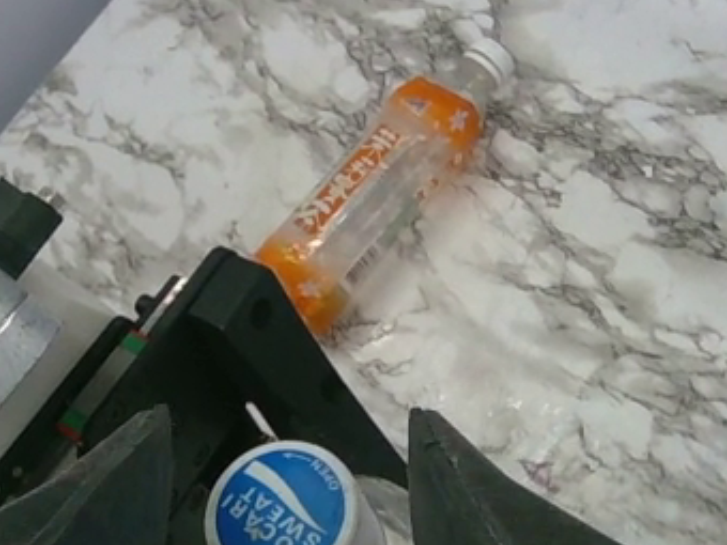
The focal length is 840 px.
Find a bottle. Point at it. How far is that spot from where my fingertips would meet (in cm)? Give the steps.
Where the fingertips would meet: at (285, 432), depth ~ 14.9 cm
Bottle: at (420, 144), depth ~ 50.8 cm
Ahead = object depth - fingertip depth = 50.8 - 14.9 = 35.9 cm
Right of the fingertips ~ 6.7 cm
Down from the fingertips ~ -12.7 cm
Distance = sqrt(ahead**2 + right**2 + down**2) = sqrt(35.9**2 + 6.7**2 + (-12.7)**2) = 38.7 cm
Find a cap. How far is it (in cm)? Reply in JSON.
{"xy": [296, 535], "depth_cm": 14.9}
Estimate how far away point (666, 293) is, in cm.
49.0
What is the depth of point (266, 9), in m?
0.661
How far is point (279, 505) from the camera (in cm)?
15.2
